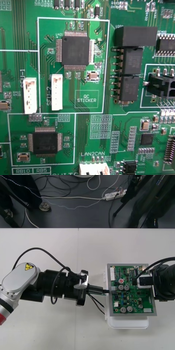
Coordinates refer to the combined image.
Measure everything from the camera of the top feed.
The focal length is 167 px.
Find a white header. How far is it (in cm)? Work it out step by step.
Pixel: (94, 171)
Endpoints: (79, 172), (109, 171)
Size in pixels = sqrt((109 - 79)**2 + (172 - 171)**2) = 30 px
Physical size ~ 1.3 cm
Depth = focal length * physical size / size in pixels = 167 * 1.3 / 30 = 7.2 cm
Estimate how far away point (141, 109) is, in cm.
6.9
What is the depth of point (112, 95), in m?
0.066
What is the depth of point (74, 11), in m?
0.057
